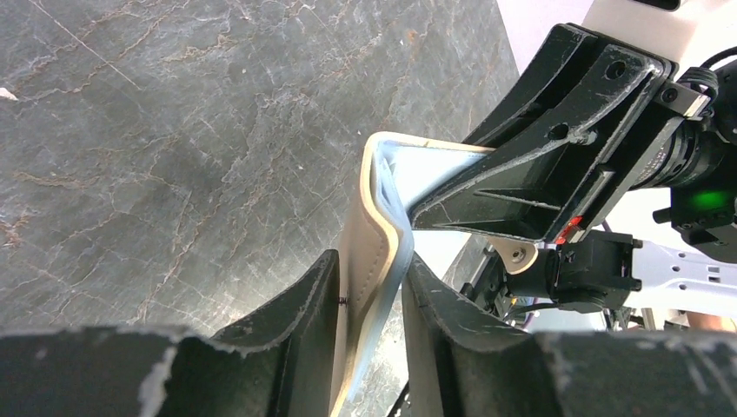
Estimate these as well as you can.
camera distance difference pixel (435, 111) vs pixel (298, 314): 0.333 meters
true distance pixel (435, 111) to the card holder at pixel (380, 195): 0.313 meters
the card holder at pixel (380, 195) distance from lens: 0.130 meters
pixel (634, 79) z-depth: 0.153 meters
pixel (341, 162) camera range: 0.310 meters
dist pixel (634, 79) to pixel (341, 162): 0.206 meters
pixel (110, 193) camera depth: 0.192 meters
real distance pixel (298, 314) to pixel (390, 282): 0.041 meters
